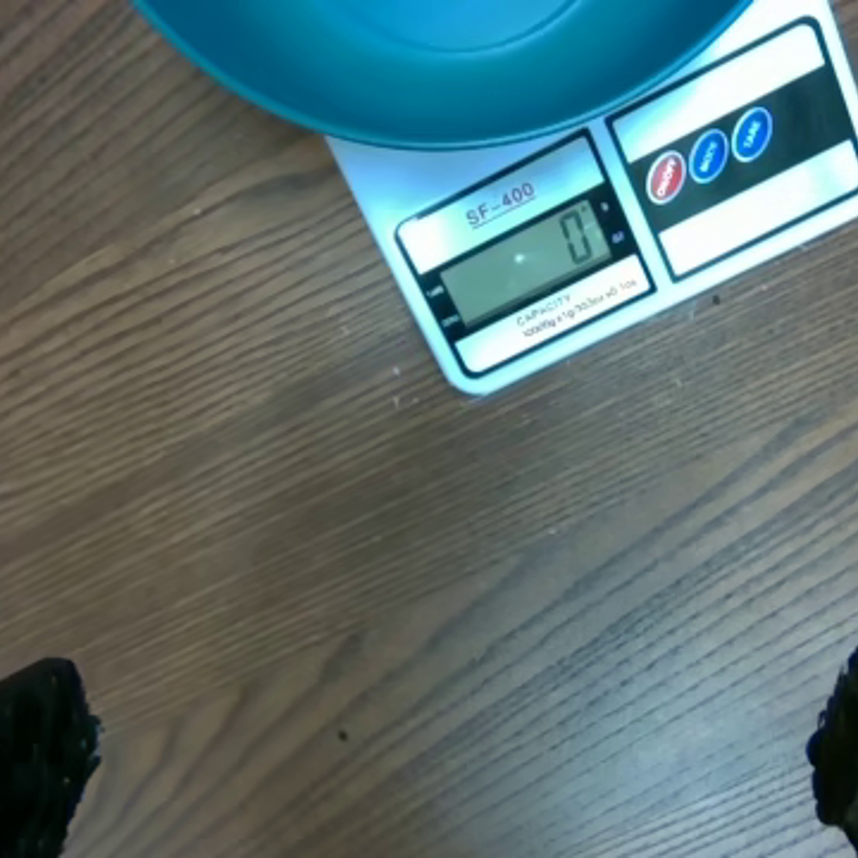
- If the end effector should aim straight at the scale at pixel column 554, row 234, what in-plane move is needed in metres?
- Right by 0.027 m; up by 0.020 m
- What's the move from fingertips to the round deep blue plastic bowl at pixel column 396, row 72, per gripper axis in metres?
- Left by 0.021 m; up by 0.067 m; forward by 0.175 m
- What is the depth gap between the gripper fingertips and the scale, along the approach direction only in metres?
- About 0.177 m
